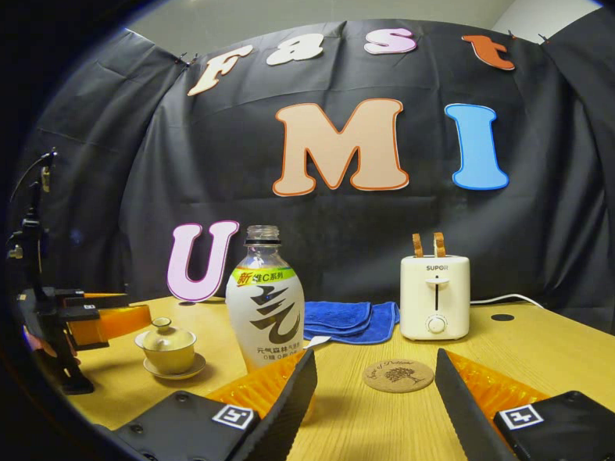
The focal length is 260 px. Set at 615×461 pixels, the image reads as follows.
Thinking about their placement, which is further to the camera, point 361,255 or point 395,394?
point 361,255

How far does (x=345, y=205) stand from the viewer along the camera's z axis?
28.94 inches

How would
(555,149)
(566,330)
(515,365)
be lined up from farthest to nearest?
(555,149), (566,330), (515,365)

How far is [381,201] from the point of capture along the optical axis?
2.323 feet

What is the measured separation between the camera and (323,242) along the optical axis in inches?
30.18

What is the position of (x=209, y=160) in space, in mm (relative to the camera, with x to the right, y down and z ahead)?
(-415, -314, 928)

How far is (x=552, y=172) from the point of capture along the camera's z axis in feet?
1.88

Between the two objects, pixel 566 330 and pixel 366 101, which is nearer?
pixel 566 330

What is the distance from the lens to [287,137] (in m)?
0.75

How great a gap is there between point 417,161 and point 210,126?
0.84 meters

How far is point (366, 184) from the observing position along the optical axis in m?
0.71

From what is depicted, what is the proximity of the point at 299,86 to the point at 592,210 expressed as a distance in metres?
1.22

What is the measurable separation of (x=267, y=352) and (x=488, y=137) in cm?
93.6

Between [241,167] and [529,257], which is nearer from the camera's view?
[529,257]

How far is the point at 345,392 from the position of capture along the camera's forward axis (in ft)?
0.83

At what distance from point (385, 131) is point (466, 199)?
356mm

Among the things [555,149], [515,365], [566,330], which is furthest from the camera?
[555,149]

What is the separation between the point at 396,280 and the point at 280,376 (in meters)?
0.67

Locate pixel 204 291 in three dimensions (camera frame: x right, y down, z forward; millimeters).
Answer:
(-369, 221, 795)

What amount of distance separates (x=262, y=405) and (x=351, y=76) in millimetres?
989

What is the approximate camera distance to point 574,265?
1.519ft

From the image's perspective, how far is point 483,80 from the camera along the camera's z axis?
0.66m

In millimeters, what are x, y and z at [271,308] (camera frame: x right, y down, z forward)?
(-31, 68, 189)
